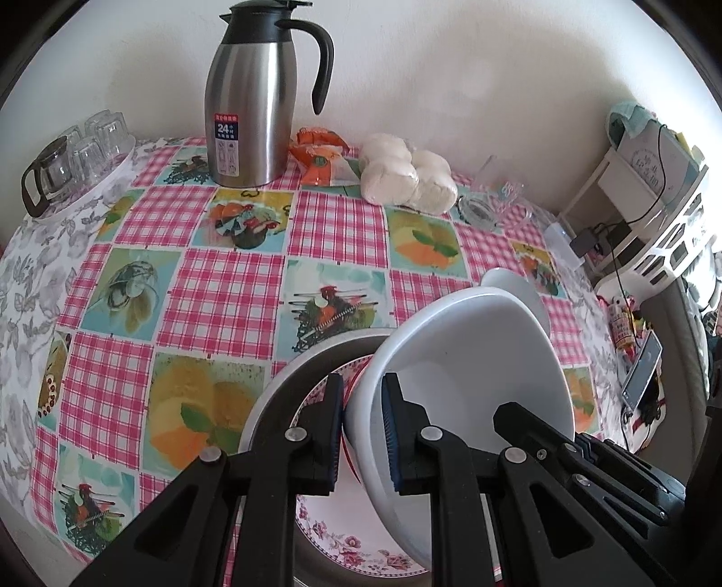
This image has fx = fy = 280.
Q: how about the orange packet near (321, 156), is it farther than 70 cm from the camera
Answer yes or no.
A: No
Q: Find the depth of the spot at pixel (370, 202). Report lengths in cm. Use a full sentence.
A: The distance between the lens and the spot at pixel (370, 202) is 37.4 cm.
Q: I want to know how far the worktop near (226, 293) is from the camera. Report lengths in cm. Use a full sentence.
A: Looking through the camera, the worktop near (226, 293) is about 26.2 cm away.
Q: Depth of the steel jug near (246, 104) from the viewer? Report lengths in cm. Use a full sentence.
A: From the viewpoint of this photo, the steel jug near (246, 104) is 24.0 cm away.
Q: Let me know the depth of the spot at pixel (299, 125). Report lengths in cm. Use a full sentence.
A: The distance between the lens and the spot at pixel (299, 125) is 44.3 cm.
